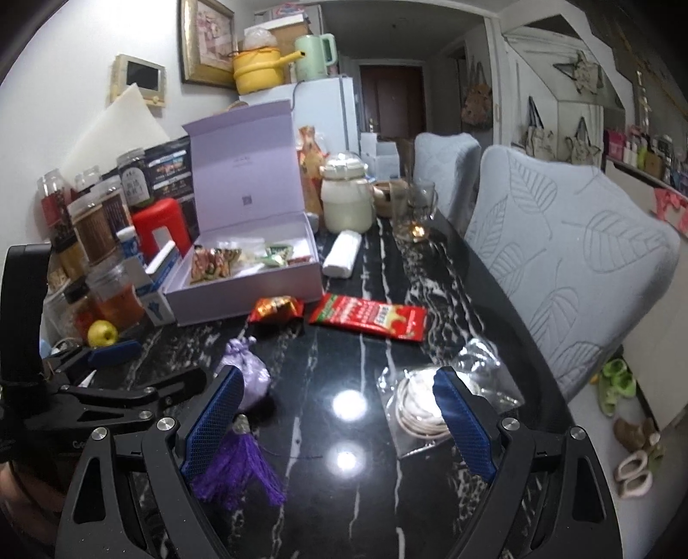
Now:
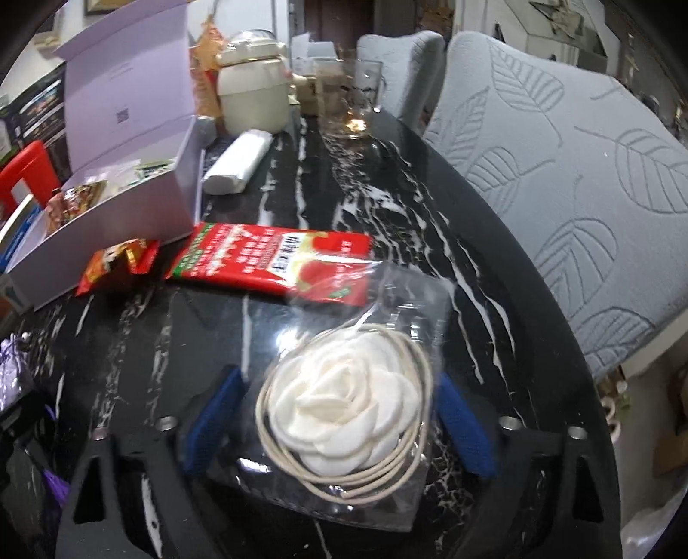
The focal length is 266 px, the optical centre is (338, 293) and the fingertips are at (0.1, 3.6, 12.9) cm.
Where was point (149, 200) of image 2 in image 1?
[300, 278]
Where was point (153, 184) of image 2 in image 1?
[305, 268]
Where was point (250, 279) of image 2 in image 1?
[365, 326]
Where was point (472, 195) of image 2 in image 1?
[492, 282]
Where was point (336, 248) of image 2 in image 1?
[407, 314]
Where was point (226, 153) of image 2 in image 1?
[333, 248]
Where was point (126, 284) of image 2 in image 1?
[282, 321]
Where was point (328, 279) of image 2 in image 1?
[404, 328]
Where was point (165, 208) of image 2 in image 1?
[309, 283]
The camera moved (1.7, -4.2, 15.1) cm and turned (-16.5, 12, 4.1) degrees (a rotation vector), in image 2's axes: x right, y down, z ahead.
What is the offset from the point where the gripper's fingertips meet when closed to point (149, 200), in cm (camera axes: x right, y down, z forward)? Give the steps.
Match in image 1: (300, 278)
Lens distortion: too large to triangulate
Depth ≈ 14.8 cm
Right of the camera ≈ -13.7 cm
Down from the camera ≈ -6.7 cm
Offset = (right, down, depth) − fingertips = (-13.7, -6.7, 14.8) − (0.1, 3.6, 12.9) = (-13.8, -10.3, 1.9) cm
If I closed now, would that point be between the fingertips? no
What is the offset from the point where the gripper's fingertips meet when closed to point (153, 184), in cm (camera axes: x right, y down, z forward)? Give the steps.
Match in image 1: (305, 268)
Lens distortion: too large to triangulate
Depth ≈ 14.1 cm
Right of the camera ≈ -13.0 cm
Down from the camera ≈ -7.7 cm
Offset = (right, down, depth) − fingertips = (-13.0, -7.7, 14.1) − (0.1, 3.6, 12.9) = (-13.1, -11.3, 1.2) cm
If I closed now, would that point be between the fingertips? no
